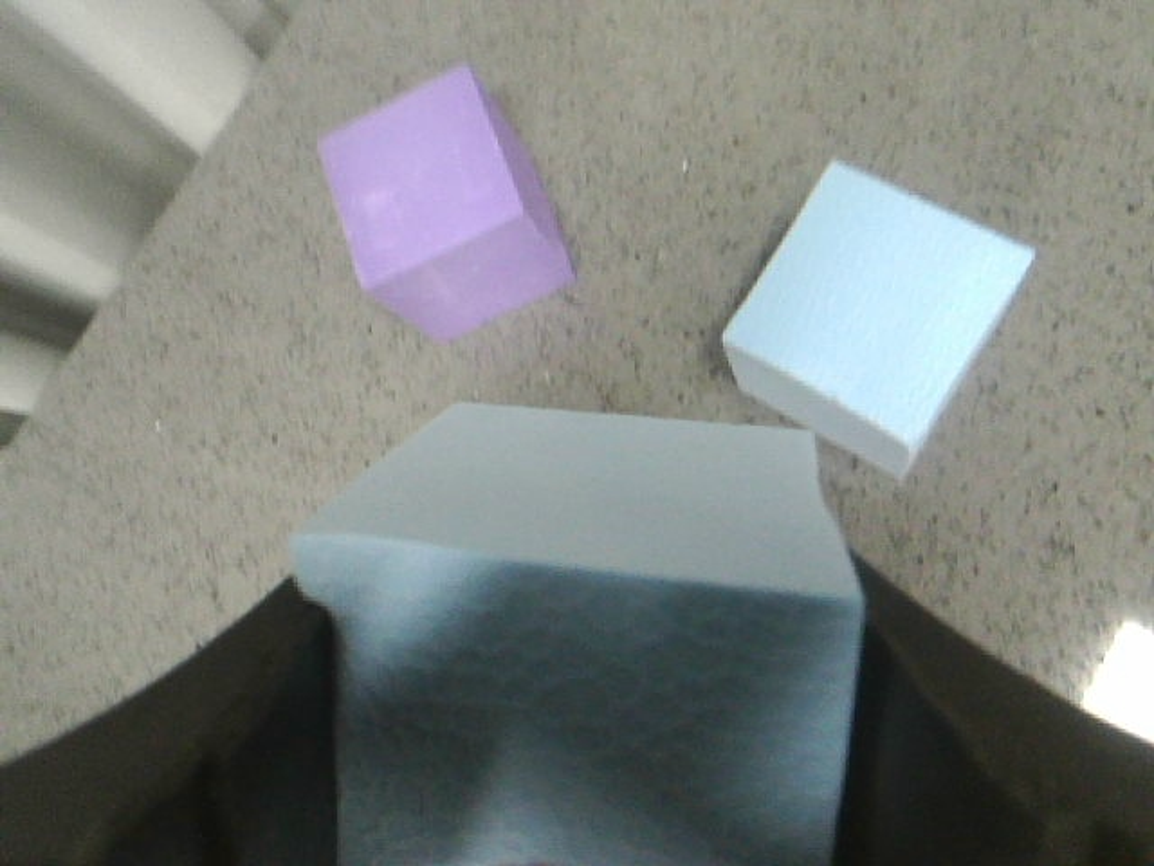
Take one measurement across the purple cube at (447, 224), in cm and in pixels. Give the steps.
Real size ≈ 8.3 cm
Edges: (390, 103), (491, 318)
Apparent size = √((491 − 390)² + (318 − 103)²) = 238 px
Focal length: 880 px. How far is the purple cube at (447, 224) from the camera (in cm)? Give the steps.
Depth = focal length × real size ÷ apparent size = 880 × 8.3 ÷ 238 = 30.7 cm
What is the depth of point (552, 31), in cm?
36.2
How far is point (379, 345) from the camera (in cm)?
34.8
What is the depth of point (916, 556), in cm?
27.6
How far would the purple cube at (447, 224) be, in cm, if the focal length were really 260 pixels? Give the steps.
Depth = focal length × real size ÷ apparent size = 260 × 8.3 ÷ 238 = 9.1 cm
